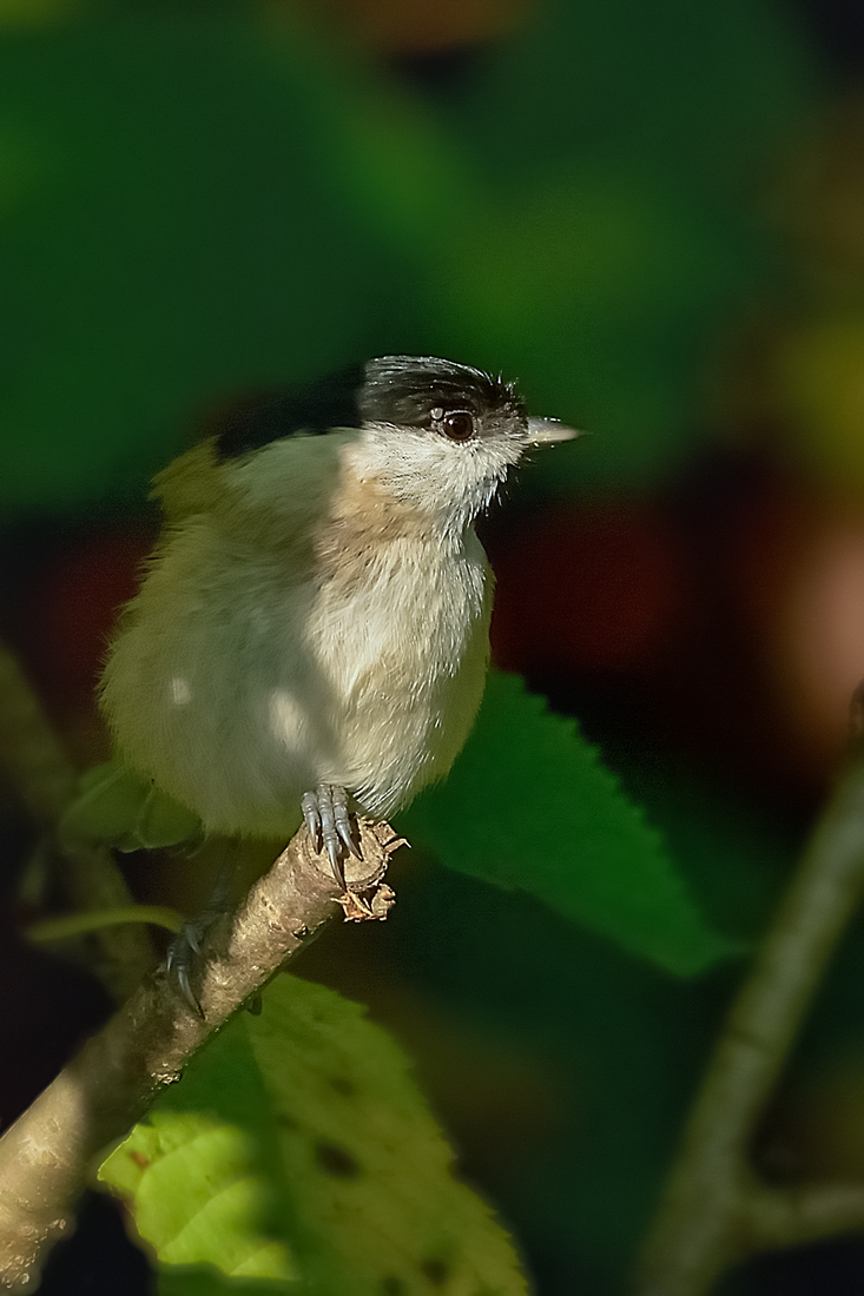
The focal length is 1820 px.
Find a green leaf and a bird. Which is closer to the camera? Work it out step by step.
Green leaf: at (561, 832), depth ~ 29.2 cm
Bird: at (311, 612), depth ~ 26.6 cm
Compare the depths: 26.6 < 29.2
Answer: bird
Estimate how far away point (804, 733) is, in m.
0.323
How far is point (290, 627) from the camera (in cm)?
26.5
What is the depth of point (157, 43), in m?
0.264
